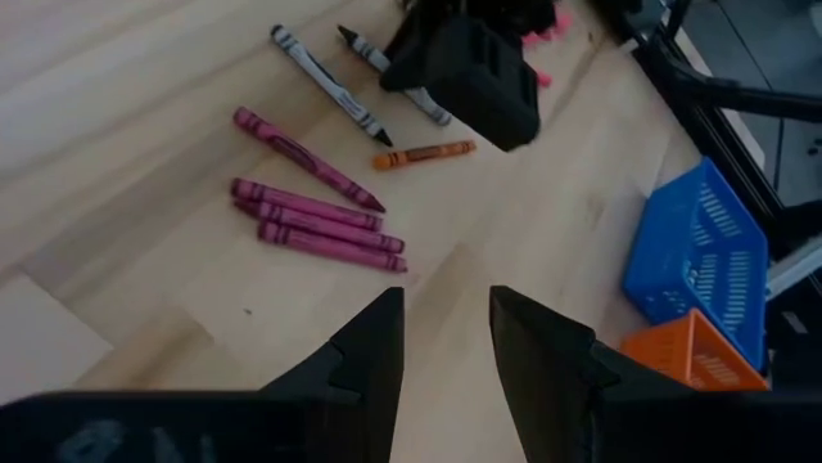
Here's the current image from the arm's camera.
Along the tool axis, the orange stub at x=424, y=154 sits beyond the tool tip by 6.7 in.
